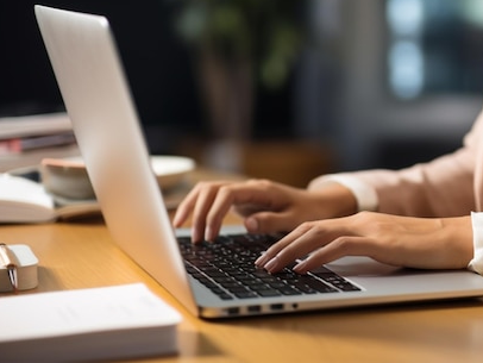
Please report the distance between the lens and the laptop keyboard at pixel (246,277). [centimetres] 115.1
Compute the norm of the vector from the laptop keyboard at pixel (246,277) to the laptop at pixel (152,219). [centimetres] 9.8
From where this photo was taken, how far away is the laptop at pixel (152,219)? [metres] 1.089
